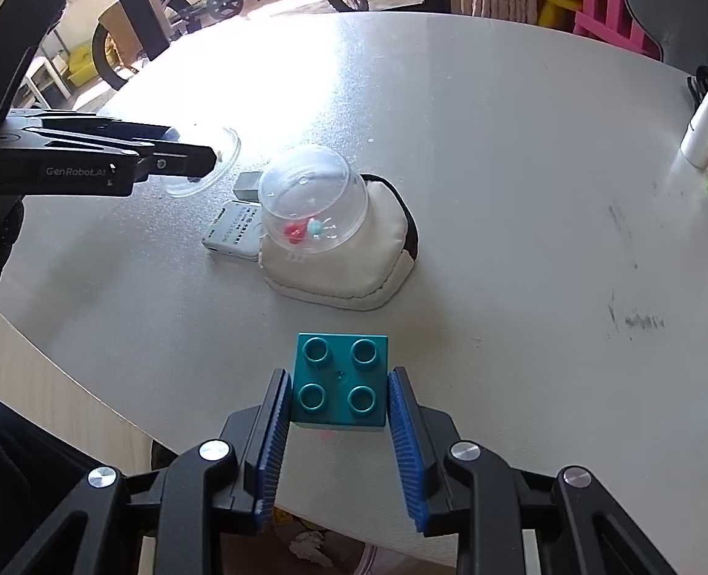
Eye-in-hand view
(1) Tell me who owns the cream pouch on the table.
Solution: I can't tell from the photo who owns the pouch.
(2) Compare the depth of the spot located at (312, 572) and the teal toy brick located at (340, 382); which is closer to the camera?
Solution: teal toy brick
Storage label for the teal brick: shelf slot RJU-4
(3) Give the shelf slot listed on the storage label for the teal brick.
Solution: The teal brick's label lists shelf slot RJU-4.
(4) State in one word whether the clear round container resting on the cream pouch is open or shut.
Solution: Open
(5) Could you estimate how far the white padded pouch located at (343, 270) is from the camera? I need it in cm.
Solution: 18.8
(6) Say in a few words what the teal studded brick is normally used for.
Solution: Building toy structures
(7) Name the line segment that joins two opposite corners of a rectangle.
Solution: A diagonal
